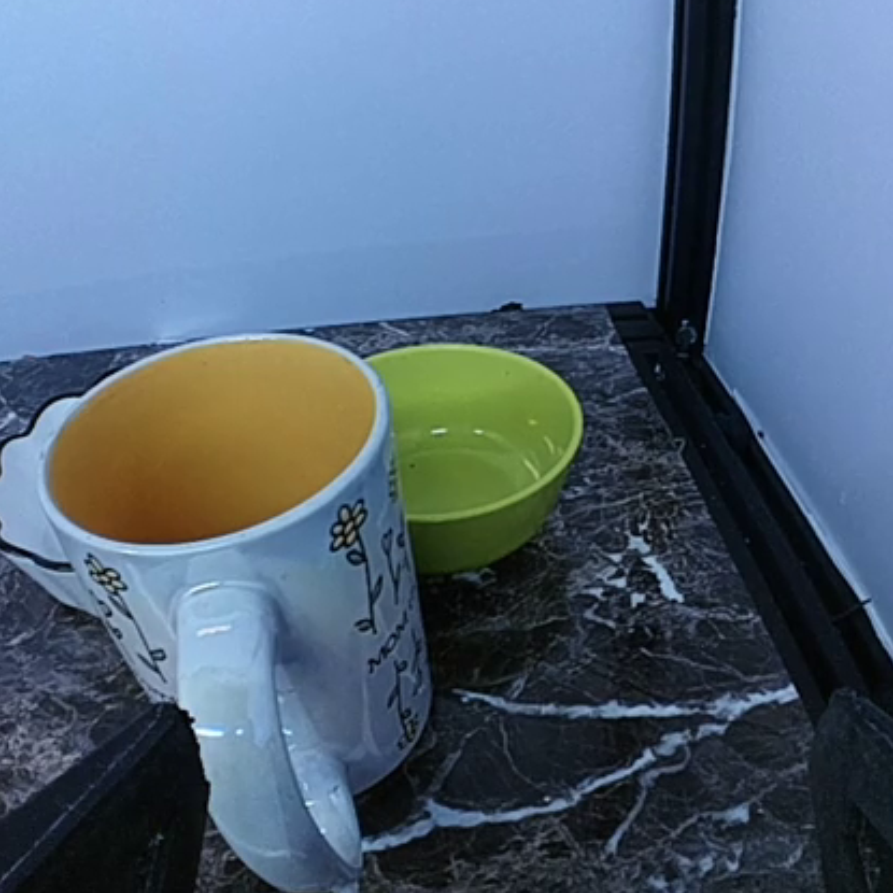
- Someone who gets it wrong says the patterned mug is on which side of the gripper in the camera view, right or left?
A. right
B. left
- A.
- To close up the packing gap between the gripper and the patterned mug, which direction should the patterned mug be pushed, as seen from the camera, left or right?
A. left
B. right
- B.
